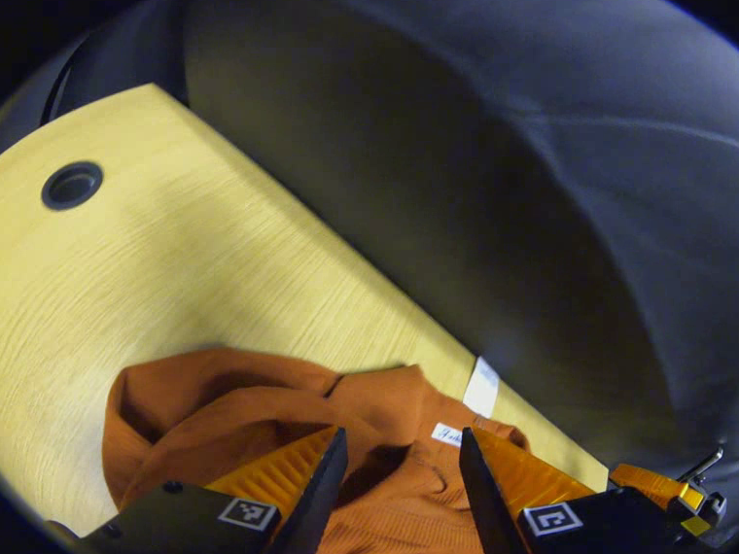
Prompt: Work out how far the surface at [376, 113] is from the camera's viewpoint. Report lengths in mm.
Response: Approximately 165 mm

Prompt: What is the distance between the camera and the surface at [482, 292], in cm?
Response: Approximately 24.2 cm

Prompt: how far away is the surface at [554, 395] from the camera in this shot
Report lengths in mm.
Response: Approximately 298 mm

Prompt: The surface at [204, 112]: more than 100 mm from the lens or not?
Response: Yes

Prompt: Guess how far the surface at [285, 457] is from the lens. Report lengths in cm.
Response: Approximately 10.2 cm

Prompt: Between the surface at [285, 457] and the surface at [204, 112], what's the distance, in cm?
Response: Approximately 34.8 cm

